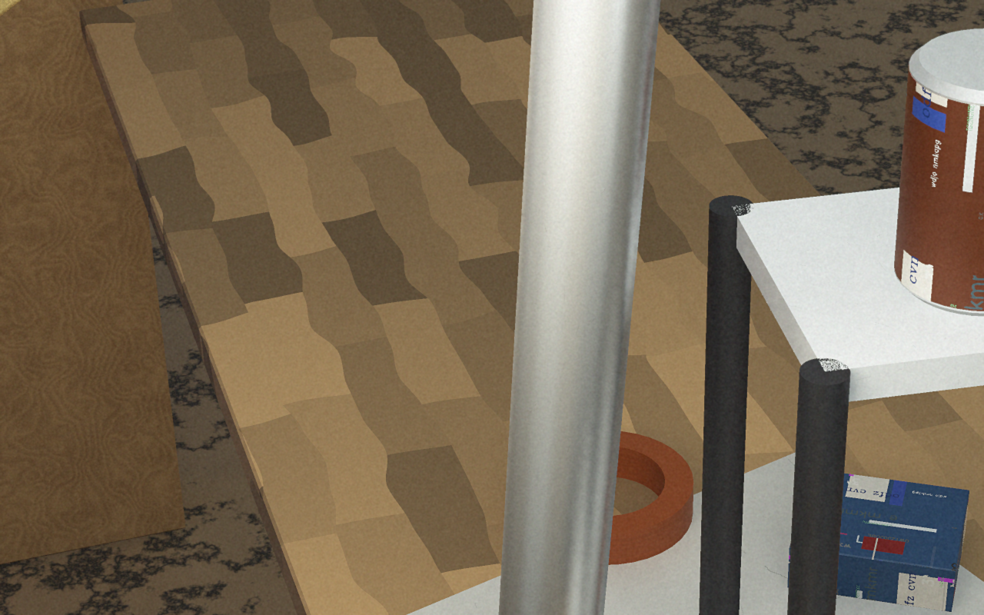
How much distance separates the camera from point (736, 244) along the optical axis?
1.102 m

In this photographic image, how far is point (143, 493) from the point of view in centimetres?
252.8

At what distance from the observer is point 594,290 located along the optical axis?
2.929ft

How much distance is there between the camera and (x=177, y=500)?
8.353 ft

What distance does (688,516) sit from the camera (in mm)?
1407

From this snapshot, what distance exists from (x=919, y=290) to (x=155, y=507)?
1647mm

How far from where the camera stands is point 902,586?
1.336 meters

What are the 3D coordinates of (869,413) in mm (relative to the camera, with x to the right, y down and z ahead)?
(254, 71, 1520)

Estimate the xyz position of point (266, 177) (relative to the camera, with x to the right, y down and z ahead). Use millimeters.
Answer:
(-183, -106, 1839)

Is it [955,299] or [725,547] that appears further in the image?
[725,547]

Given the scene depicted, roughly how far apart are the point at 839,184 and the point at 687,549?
190.9 cm

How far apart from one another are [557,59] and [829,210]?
297 mm

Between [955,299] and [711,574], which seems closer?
[955,299]

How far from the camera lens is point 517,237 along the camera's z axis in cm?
174.2

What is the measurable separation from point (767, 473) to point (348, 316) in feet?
1.156

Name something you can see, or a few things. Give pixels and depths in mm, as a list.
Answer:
- box (900, 541): 1345 mm

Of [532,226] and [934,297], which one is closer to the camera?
[532,226]

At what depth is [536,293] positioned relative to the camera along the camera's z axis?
2.955 feet
